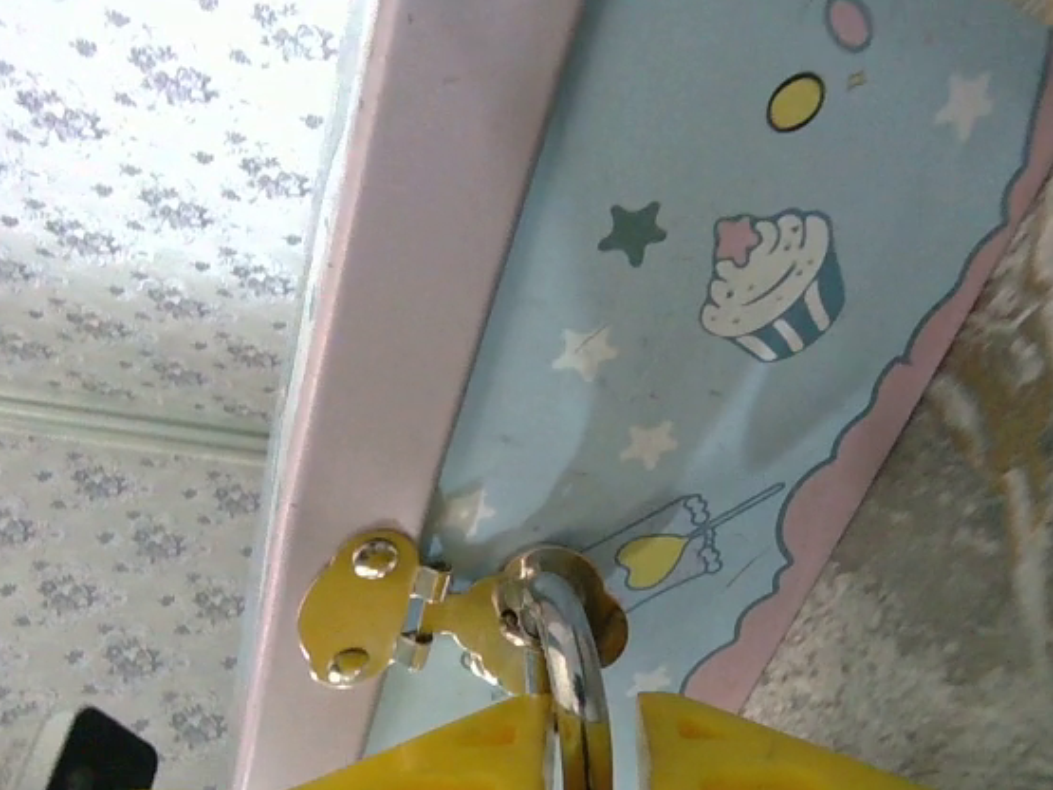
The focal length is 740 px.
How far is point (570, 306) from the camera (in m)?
0.079
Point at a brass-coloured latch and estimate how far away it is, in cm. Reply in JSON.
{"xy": [376, 606], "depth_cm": 8.9}
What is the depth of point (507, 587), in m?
0.089
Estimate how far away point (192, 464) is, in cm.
77.0
